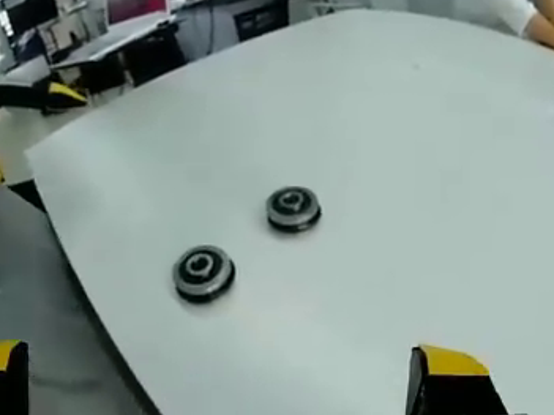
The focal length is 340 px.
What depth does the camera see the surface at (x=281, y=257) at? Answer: 9.7 inches
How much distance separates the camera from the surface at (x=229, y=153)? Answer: 14.4 inches
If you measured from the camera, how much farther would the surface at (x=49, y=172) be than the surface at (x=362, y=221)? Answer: 5.7 inches
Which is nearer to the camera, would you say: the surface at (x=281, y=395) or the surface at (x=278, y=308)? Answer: the surface at (x=281, y=395)
